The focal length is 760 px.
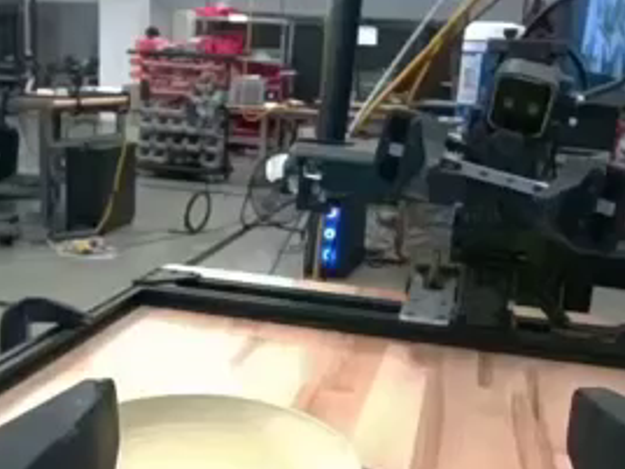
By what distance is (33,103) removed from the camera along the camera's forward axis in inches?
135.19

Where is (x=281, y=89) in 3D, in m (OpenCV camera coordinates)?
(-0.178, -0.785, 4.201)

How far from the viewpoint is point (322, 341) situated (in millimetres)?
631

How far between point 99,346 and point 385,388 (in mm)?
238

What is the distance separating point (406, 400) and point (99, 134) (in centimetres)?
340.1

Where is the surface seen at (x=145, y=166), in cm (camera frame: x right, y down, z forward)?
(-92.3, -36.8, 417.3)

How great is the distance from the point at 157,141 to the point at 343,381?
372.0 centimetres

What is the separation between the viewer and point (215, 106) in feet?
13.281

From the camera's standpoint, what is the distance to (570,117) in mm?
541

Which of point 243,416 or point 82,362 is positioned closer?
point 243,416

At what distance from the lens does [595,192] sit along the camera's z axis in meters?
0.563

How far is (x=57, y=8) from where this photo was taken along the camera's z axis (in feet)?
14.443

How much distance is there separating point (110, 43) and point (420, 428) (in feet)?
14.655

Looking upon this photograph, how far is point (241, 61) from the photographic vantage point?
13.505 ft

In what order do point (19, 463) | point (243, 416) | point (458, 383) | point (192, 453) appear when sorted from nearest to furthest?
point (19, 463), point (192, 453), point (243, 416), point (458, 383)

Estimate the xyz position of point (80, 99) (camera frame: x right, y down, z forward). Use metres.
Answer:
(-1.085, -0.627, 3.533)

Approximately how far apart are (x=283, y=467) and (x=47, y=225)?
3.231 meters

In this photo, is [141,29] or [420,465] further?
[141,29]

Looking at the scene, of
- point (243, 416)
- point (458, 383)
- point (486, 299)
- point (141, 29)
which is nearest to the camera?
point (243, 416)

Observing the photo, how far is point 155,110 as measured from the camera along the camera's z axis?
4.073 m

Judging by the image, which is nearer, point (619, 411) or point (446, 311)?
point (619, 411)

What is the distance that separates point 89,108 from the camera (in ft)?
11.674

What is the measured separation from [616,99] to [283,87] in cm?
374.0
